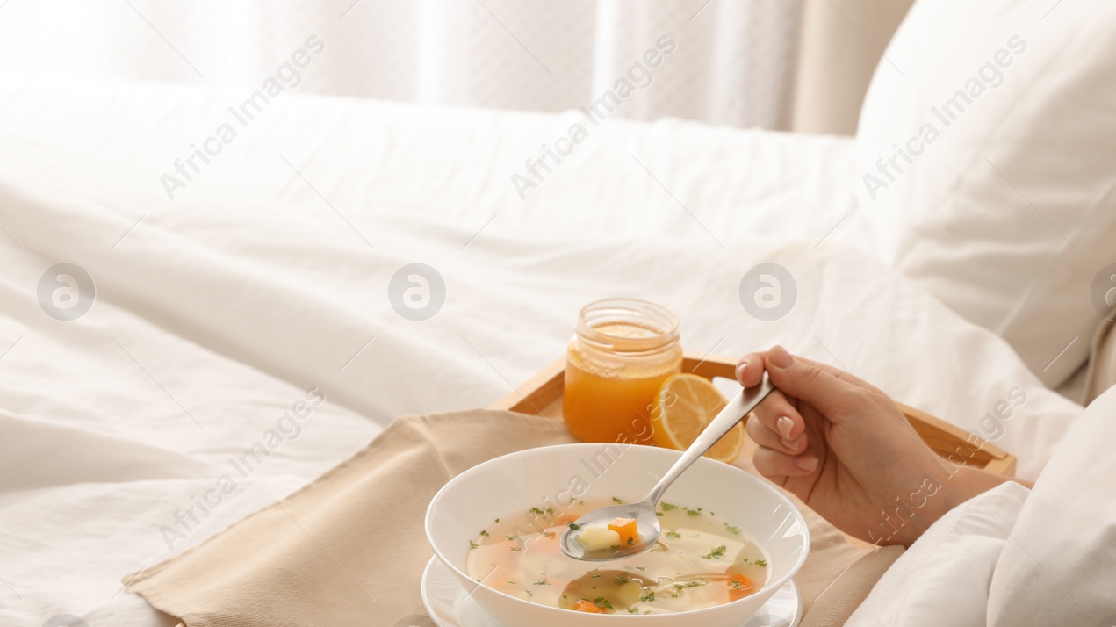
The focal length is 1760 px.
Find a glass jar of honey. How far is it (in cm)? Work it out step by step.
Position in the image: (618, 368)
Edge pixels: (594, 442), (642, 299)
Span in the image = √((642 - 594)² + (442 - 299)²) = 151 px
Real span ≈ 9.7 cm
Distance from the camera = focal length · real span / span in the image = 1760 · 9.7 / 151 = 113.1 cm
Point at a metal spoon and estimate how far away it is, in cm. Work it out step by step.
Position in the image: (656, 496)
Edge pixels: (574, 558), (768, 384)
Span in the image = √((768 - 574)² + (558 - 384)²) = 261 px
Real span ≈ 14.5 cm
Distance from the camera = focal length · real span / span in the image = 1760 · 14.5 / 261 = 97.8 cm
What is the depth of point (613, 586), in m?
0.925
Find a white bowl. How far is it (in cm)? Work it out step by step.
Position in the image: (605, 482)
Edge pixels: (425, 524), (808, 555)
Span in the image = √((808 - 425)² + (555 - 524)²) = 384 px
Real span ≈ 21.3 cm
Distance from the camera = focal length · real span / span in the image = 1760 · 21.3 / 384 = 97.6 cm
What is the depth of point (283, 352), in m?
1.277
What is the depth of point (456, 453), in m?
1.092
